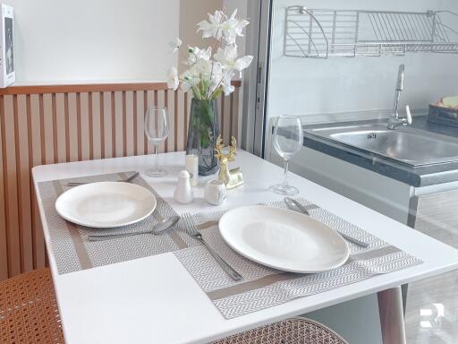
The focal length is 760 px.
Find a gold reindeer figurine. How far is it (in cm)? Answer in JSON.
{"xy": [224, 160], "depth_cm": 171.1}
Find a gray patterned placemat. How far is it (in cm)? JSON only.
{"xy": [278, 281], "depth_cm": 131.3}
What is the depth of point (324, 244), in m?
1.423
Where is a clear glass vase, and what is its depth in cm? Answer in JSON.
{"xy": [204, 134], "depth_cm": 181.8}
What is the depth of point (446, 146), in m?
1.590
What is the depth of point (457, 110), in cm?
153.1
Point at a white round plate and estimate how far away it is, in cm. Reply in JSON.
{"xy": [283, 239], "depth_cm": 143.9}
